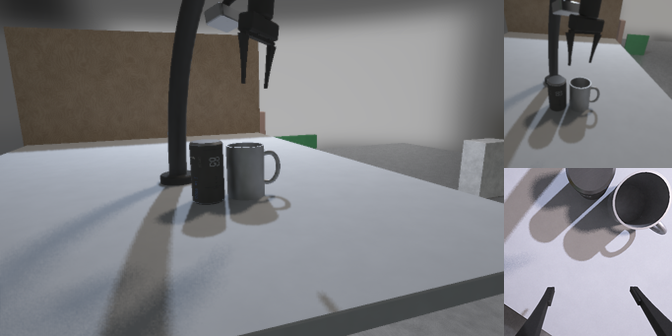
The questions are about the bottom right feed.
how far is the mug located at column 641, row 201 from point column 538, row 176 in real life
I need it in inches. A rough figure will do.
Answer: It's about 9 in.
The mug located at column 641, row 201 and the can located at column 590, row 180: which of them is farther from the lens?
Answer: The mug, it's more distant.
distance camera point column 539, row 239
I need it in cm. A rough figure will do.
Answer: About 34 cm from the camera.
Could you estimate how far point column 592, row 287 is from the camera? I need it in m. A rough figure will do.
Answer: Its depth is about 0.37 m.
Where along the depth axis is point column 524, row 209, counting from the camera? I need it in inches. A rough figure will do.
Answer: Looks like 13 in.
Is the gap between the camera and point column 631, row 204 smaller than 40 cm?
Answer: Yes.
